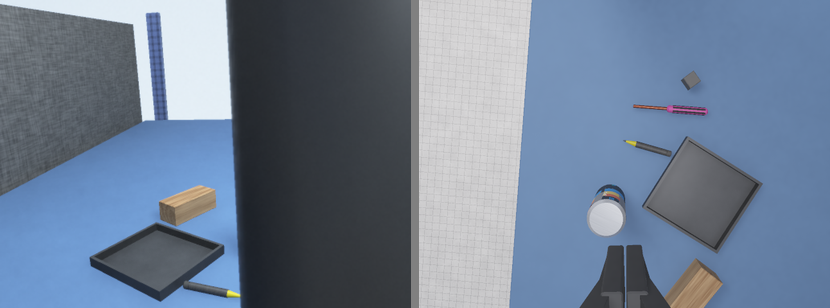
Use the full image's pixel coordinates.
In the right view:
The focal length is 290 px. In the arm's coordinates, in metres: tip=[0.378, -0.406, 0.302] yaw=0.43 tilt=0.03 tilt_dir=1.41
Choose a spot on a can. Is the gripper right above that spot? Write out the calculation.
Can: pixel (607, 212)
Going straight down, the gripper lands at: (622, 171)
Error right in the image: about -0.023 m
Error up in the image: about -0.038 m
Image right, in the arm's axes = (cos(yaw), sin(yaw)) = (cos(0.43), sin(0.43)) = (0.909, 0.417)
Image up, in the arm's axes = (-sin(yaw), cos(yaw)) = (-0.417, 0.909)
Move = error right * image right + error up * image up = -0.023 * (0.909, 0.417) + (-0.038) * (-0.417, 0.909) = (-0.005, -0.044) m
Target = tip + move = (0.378, -0.406) + (-0.005, -0.044) = (0.373, -0.450) m
Length of the move = sqrt((-0.005)^2 + (-0.044)^2) = 0.044 m
Lined up (within 0.02 m)? 0.044 >= 0.02, so no
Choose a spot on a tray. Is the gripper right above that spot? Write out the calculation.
Tray: pixel (701, 195)
Going straight down, the gripper lands at: (622, 171)
Error right in the image: about 0.139 m
Error up in the image: about -0.045 m
Image right, in the arm's axes = (cos(yaw), sin(yaw)) = (cos(0.43), sin(0.43)) = (0.909, 0.417)
Image up, in the arm's axes = (-sin(yaw), cos(yaw)) = (-0.417, 0.909)
Move = error right * image right + error up * image up = 0.139 * (0.909, 0.417) + (-0.045) * (-0.417, 0.909) = (0.145, 0.017) m
Target = tip + move = (0.378, -0.406) + (0.145, 0.017) = (0.523, -0.389) m
Length of the move = sqrt(0.145^2 + 0.017^2) = 0.146 m
Lined up (within 0.02 m)? 0.146 >= 0.02, so no
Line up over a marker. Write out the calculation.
Marker: pixel (649, 147)
Going straight down, the gripper lands at: (622, 171)
Error right in the image: about 0.048 m
Error up in the image: about 0.042 m
Image right, in the arm's axes = (cos(yaw), sin(yaw)) = (cos(0.43), sin(0.43)) = (0.909, 0.417)
Image up, in the arm's axes = (-sin(yaw), cos(yaw)) = (-0.417, 0.909)
Move = error right * image right + error up * image up = 0.048 * (0.909, 0.417) + 0.042 * (-0.417, 0.909) = (0.026, 0.058) m
Target = tip + move = (0.378, -0.406) + (0.026, 0.058) = (0.404, -0.348) m
Length of the move = sqrt(0.026^2 + 0.058^2) = 0.064 m
Already lined up (within 0.02 m)? 0.064 >= 0.02, so no
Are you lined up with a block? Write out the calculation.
Block: pixel (691, 80)
Going straight down, the gripper lands at: (622, 171)
Error right in the image: about 0.118 m
Error up in the image: about 0.154 m
Image right, in the arm's axes = (cos(yaw), sin(yaw)) = (cos(0.43), sin(0.43)) = (0.909, 0.417)
Image up, in the arm's axes = (-sin(yaw), cos(yaw)) = (-0.417, 0.909)
Move = error right * image right + error up * image up = 0.118 * (0.909, 0.417) + 0.154 * (-0.417, 0.909) = (0.043, 0.189) m
Target = tip + move = (0.378, -0.406) + (0.043, 0.189) = (0.421, -0.217) m
Length of the move = sqrt(0.043^2 + 0.189^2) = 0.194 m
Lined up (within 0.02 m)? 0.194 >= 0.02, so no
